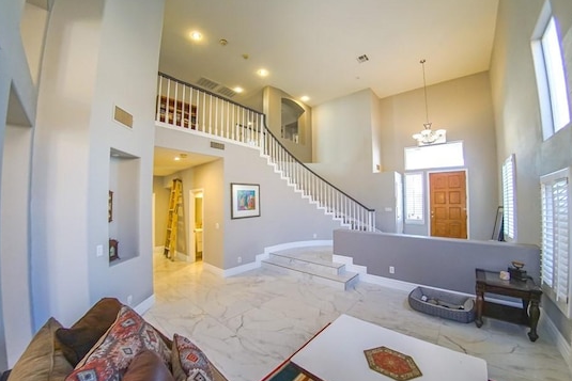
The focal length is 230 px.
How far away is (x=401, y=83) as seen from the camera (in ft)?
22.0

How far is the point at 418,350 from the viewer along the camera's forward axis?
1.62 m

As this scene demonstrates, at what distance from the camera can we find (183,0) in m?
4.43

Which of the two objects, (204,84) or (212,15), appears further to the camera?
(204,84)

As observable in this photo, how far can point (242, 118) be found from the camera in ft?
18.8

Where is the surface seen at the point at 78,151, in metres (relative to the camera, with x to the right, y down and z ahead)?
(-2.17, -0.40, 2.54)

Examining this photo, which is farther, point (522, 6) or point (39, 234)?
point (522, 6)

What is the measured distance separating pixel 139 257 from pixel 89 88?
2.15m

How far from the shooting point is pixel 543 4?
2.49m

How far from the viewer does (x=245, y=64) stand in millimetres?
6217

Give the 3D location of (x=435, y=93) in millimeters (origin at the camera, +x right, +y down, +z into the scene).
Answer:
(4372, -2774, 6628)

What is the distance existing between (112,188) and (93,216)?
0.87 meters

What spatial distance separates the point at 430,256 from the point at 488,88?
5470 millimetres

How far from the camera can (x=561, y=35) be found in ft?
7.08

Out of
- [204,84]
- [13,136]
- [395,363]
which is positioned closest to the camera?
[395,363]

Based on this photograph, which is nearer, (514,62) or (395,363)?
(395,363)

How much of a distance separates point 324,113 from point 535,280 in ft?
22.4

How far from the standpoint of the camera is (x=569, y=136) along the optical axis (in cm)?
204

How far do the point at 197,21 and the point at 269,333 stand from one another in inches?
226

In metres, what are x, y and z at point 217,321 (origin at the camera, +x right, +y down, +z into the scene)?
(-0.87, 1.72, 2.89)

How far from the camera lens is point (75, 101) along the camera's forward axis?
259 centimetres

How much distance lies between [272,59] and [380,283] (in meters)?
5.75

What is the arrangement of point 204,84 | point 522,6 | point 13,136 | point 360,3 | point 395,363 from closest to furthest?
1. point 395,363
2. point 13,136
3. point 522,6
4. point 360,3
5. point 204,84
